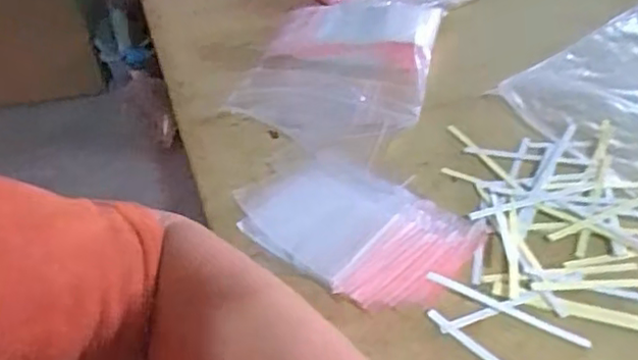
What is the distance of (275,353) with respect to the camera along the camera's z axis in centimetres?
24.9

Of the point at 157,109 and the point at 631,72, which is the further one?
the point at 157,109

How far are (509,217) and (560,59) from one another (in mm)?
210

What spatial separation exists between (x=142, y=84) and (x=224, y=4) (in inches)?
39.65

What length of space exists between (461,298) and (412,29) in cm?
28.2

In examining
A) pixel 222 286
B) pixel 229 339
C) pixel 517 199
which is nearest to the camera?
pixel 229 339

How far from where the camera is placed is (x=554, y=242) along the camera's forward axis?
0.427 m

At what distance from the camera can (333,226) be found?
1.444 ft

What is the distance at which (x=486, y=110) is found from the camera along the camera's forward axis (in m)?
0.541

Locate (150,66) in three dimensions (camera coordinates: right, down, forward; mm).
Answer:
(-412, -277, 1605)

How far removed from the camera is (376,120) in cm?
51.9

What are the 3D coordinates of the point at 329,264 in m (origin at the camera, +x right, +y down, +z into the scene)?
(0.007, 0.053, 0.414)

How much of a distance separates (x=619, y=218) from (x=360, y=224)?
0.171 m

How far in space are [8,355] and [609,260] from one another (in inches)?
13.38

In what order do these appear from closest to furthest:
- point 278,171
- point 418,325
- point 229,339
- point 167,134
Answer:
point 229,339, point 418,325, point 278,171, point 167,134

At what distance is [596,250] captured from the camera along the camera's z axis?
41.9 centimetres

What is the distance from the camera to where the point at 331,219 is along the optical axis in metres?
0.446

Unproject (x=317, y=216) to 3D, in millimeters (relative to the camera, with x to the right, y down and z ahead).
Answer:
(-1, 25, 447)

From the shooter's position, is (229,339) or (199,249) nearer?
(229,339)

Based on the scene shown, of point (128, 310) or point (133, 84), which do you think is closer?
point (128, 310)

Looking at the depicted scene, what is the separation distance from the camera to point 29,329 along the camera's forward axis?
255 millimetres

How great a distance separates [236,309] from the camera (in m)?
0.281

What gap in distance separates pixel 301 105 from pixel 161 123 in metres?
1.110
